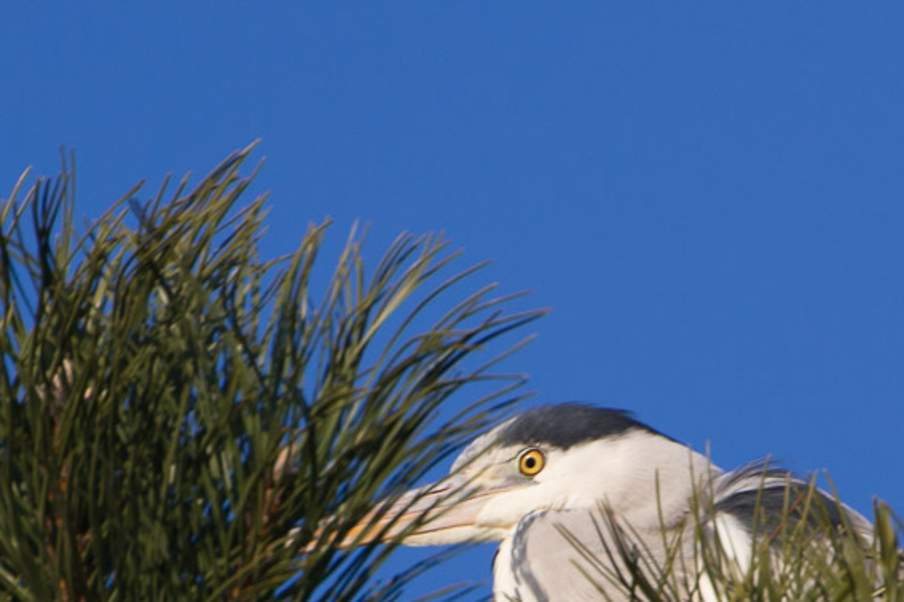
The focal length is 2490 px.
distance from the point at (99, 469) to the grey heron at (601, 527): 71cm
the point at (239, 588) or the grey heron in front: the point at (239, 588)
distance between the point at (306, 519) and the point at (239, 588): 4cm
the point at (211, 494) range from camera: 98cm
